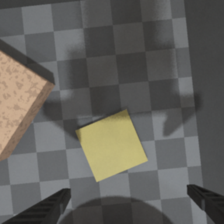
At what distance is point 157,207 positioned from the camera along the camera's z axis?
188 millimetres

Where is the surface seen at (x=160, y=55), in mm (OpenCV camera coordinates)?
(55, -64, 188)

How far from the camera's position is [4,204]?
0.610ft

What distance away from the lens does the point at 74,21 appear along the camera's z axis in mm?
187

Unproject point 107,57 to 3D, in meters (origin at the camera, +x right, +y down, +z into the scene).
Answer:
(-0.005, -0.062, 0.187)

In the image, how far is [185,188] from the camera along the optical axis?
188mm

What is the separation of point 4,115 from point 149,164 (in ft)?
0.526

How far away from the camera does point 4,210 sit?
0.186m

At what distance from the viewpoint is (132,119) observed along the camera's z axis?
0.615 feet

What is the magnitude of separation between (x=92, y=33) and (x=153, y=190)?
190mm

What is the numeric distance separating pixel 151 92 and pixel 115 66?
5.1 cm

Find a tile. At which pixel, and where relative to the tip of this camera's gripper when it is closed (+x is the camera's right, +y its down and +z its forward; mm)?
(111,145), offset (-12, -21, 61)

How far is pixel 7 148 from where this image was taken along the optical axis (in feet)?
0.555

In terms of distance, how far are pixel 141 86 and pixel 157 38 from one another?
5.7 cm

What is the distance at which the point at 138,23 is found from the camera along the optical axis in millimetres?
187
